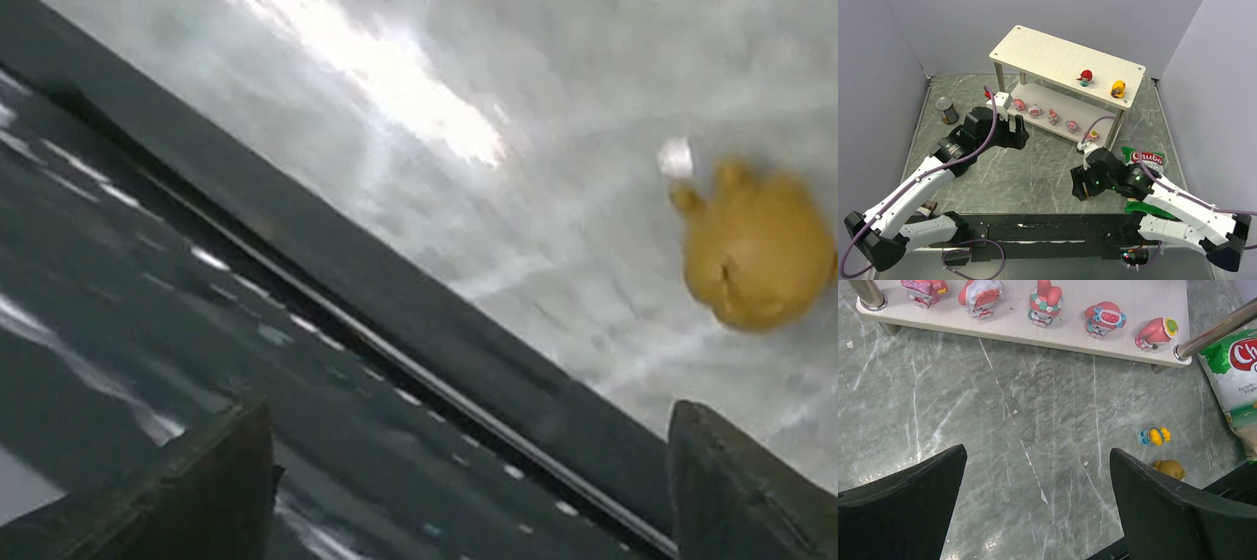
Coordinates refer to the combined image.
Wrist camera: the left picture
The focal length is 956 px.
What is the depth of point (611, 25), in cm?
26.5
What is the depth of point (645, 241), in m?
0.279
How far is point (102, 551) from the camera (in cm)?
8.9
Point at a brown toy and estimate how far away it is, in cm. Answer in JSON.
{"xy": [758, 248], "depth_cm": 22.5}
